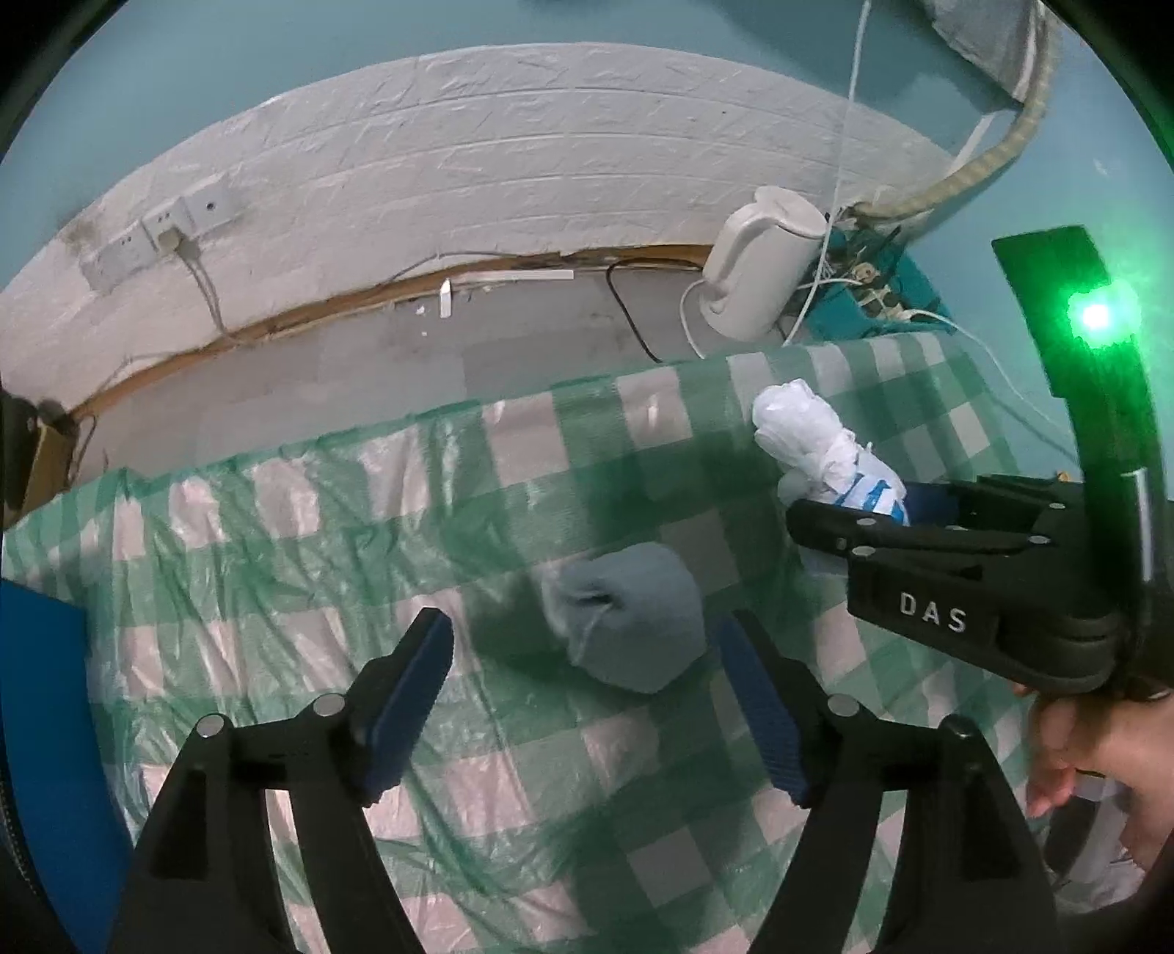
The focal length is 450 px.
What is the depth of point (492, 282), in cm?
70.0
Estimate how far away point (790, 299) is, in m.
0.65
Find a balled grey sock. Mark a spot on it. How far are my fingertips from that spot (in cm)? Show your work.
Where the fingertips would meet: at (582, 611), depth ~ 13.1 cm
Balled grey sock: at (624, 616), depth ~ 13.3 cm
Ahead = object depth - fingertip depth = 13.3 - 13.1 = 0.2 cm
Right of the fingertips ~ 1.2 cm
Down from the fingertips ~ 0.2 cm
Distance = sqrt(ahead**2 + right**2 + down**2) = sqrt(0.2**2 + 1.2**2 + 0.2**2) = 1.2 cm
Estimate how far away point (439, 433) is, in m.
0.18
